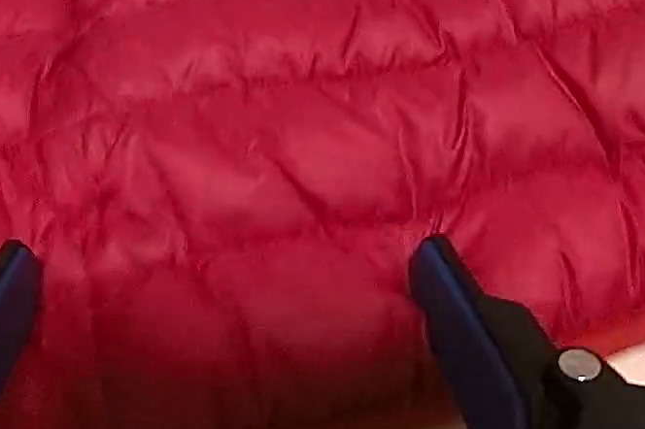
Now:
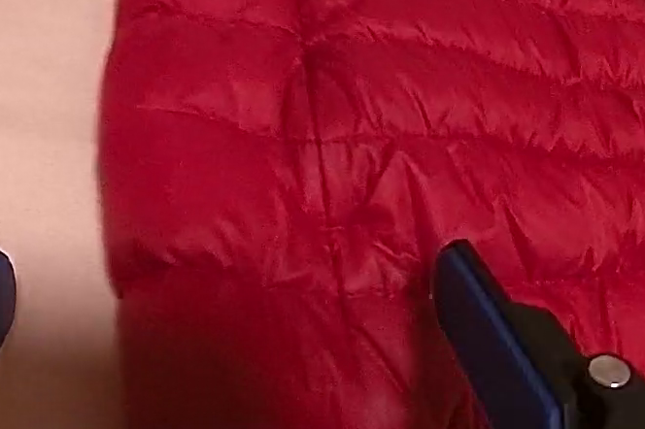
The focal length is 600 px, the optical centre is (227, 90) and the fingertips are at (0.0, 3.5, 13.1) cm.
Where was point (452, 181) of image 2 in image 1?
[202, 137]
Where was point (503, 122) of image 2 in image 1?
[269, 55]
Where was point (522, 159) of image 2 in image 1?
[298, 90]
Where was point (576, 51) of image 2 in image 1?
out of view
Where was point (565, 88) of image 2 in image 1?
out of view
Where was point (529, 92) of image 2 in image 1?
[313, 11]
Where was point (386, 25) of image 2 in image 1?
out of view
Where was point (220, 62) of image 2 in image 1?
out of view
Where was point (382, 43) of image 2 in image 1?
[141, 12]
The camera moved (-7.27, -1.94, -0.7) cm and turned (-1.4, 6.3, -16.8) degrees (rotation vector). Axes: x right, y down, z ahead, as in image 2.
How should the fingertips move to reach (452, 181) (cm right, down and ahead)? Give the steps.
In image 1: (202, 137)
Lens distortion: large, but it has little effect on this depth
Corrected for the turn = (202, 137) rotated by (1.4, -6.3, 16.8) degrees = (126, 104)
Parallax in x = 126 - 452 = -326 px
Pixels from centre = 126 - 227 = -101 px
Depth = (focal length · move right - pixels from centre · move ahead) / parallax = (600 · (-7.27) - (-101) · (-0.7)) / (-326) = (-4362 - 70.7) / (-326) = -4432.7 / (-326) = 13.6 cm
Right of the camera ≈ 5.4 cm
Down from the camera ≈ 2.2 cm
Offset = (right, down, depth) - fingertips = (5.4, 2.2, 13.6) - (0.0, 3.5, 13.1) = (5.4, -1.3, 0.5) cm
Is that point where the fingertips would close? no
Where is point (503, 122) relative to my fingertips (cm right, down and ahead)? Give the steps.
In image 1: (269, 55)
Lens distortion: too large to triangulate
Depth ≈ 14.5 cm
Right of the camera ≈ 7.2 cm
Down from the camera ≈ 0.8 cm
Offset = (right, down, depth) - fingertips = (7.2, 0.8, 14.5) - (0.0, 3.5, 13.1) = (7.2, -2.7, 1.4) cm
Is that point where the fingertips would close? no
